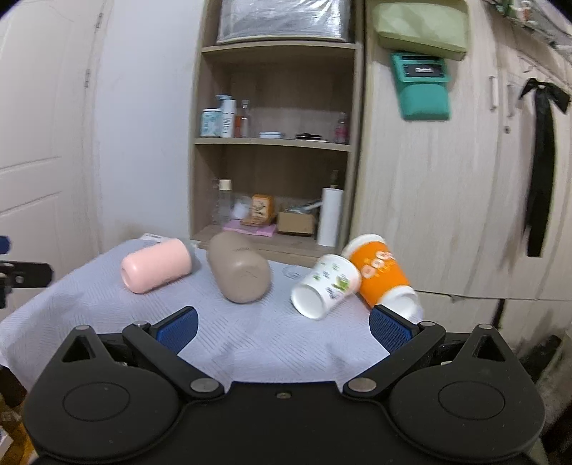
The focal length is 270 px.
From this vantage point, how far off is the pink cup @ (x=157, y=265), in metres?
0.360 metres.

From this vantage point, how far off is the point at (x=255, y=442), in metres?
0.040 metres.

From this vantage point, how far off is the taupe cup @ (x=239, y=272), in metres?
0.339 metres.

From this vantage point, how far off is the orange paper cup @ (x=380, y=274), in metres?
0.353 metres.

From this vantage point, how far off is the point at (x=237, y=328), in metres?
0.316 metres.

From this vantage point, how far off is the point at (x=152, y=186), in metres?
1.205 metres.

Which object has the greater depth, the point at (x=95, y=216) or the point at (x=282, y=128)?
The point at (x=95, y=216).

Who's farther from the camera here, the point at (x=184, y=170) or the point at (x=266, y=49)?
The point at (x=184, y=170).

